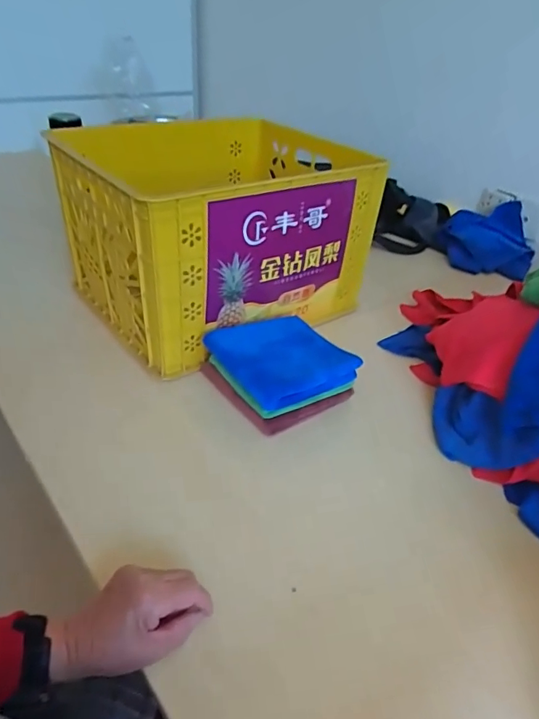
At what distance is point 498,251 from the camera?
1304 mm

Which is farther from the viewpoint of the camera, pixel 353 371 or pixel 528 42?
pixel 528 42

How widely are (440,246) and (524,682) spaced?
114.7 centimetres

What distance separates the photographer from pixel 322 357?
71.2 cm

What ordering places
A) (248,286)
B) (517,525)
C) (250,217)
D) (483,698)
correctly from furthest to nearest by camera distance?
(248,286) > (250,217) > (517,525) > (483,698)

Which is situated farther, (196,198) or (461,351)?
(461,351)

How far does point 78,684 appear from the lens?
52.4cm

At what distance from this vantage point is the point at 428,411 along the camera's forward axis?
75.2 centimetres

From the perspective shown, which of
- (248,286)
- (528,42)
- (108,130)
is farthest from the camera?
(528,42)

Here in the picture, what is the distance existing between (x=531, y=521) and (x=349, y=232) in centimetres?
55.4

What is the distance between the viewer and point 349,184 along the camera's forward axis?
0.82 meters

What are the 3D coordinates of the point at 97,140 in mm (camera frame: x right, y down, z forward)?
(-352, -448, 981)

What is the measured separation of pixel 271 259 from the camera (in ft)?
2.53

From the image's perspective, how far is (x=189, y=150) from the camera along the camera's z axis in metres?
1.03

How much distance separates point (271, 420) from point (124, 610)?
1.022 feet

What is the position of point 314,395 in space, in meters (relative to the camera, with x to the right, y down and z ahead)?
(0.063, 0.051, 0.676)

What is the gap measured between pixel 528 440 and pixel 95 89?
2.36m

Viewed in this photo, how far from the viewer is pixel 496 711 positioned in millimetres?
433

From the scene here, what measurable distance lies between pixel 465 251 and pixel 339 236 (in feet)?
2.05

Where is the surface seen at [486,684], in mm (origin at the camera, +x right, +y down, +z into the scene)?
(206, 308, 454)

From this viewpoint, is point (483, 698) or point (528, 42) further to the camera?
point (528, 42)

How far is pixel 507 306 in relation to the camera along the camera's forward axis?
74.0 centimetres

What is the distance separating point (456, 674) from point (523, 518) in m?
0.21
